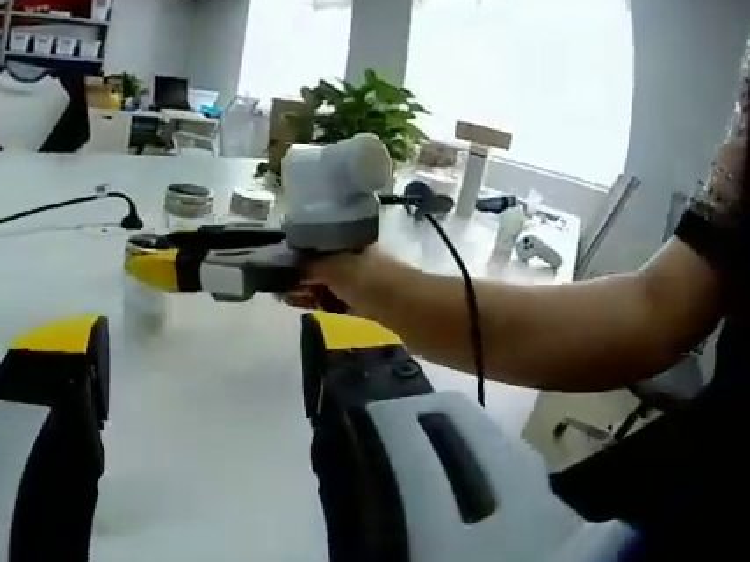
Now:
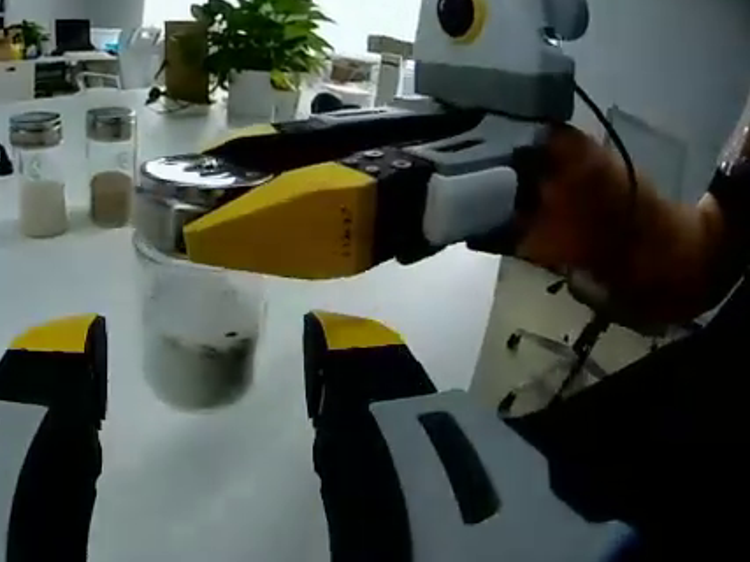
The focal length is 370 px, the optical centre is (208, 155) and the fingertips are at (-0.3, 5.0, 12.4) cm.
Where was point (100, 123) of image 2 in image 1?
[246, 204]
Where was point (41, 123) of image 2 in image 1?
[194, 197]
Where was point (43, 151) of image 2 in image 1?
[189, 220]
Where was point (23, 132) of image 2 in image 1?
[179, 202]
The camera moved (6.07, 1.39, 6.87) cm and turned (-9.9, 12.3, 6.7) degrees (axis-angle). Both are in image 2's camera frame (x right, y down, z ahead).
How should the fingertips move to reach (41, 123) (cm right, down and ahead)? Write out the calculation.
Match in image 1: (194, 197)
Lens distortion: too large to triangulate
Estimated depth ≈ 32.6 cm
Right of the camera ≈ -15.9 cm
Down from the camera ≈ -3.0 cm
From the fingertips = (right, down, depth) - fingertips = (-15.9, -3.0, 32.6) - (-0.3, 5.0, 12.4) = (-15.6, -8.0, 20.2) cm
Between the fingers? no
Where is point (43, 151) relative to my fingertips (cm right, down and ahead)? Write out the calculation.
Match in image 1: (189, 220)
Lens distortion: too large to triangulate
Estimated depth ≈ 33.0 cm
Right of the camera ≈ -15.8 cm
Down from the camera ≈ -0.3 cm
From the fingertips = (right, down, depth) - fingertips = (-15.8, -0.3, 33.0) - (-0.3, 5.0, 12.4) = (-15.5, -5.3, 20.6) cm
Between the fingers? no
